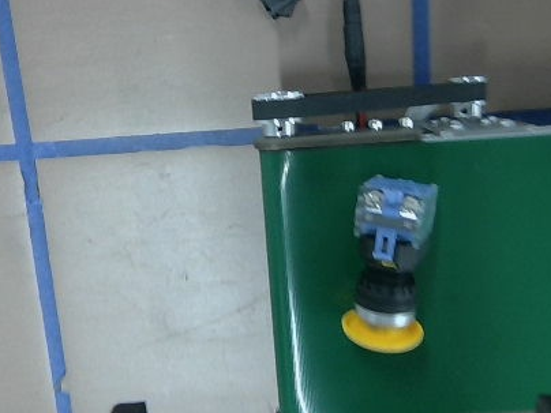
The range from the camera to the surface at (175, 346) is 40.9 centimeters.
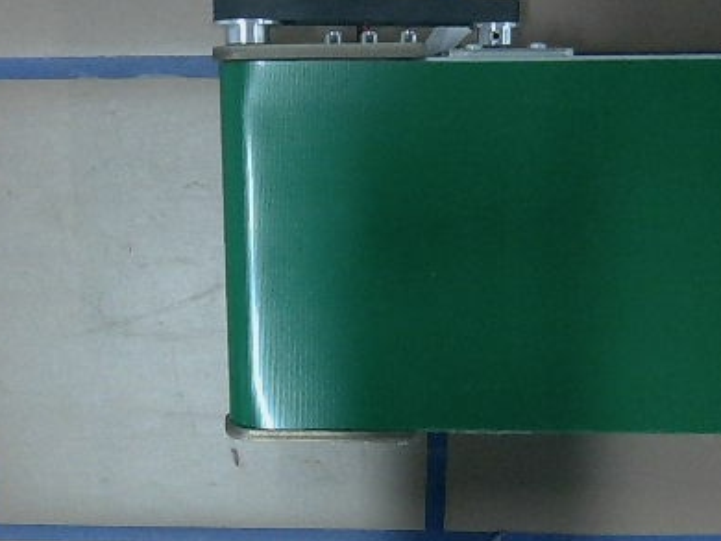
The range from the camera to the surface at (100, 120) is 39.9 centimeters.
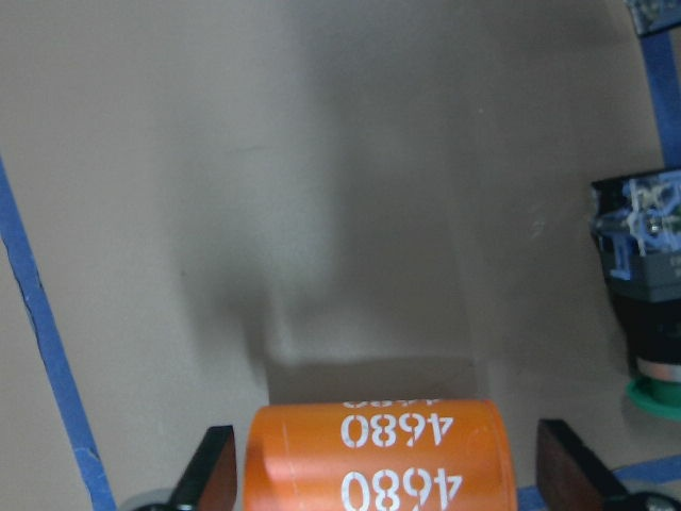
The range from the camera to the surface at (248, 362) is 18.7 centimeters.
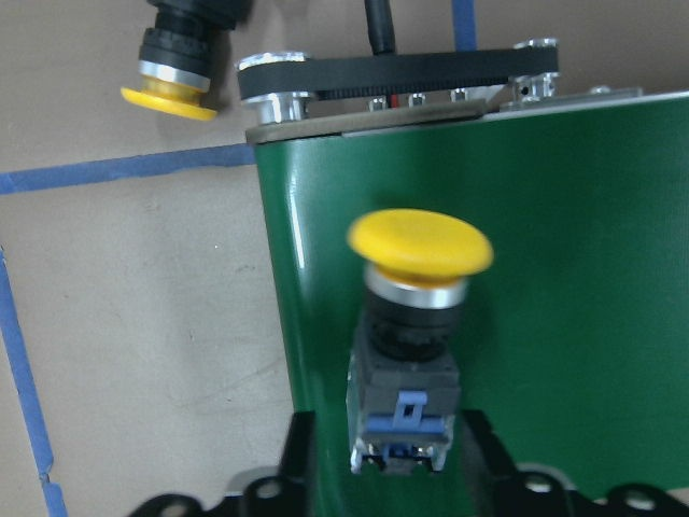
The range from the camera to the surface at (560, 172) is 17.2 centimeters.
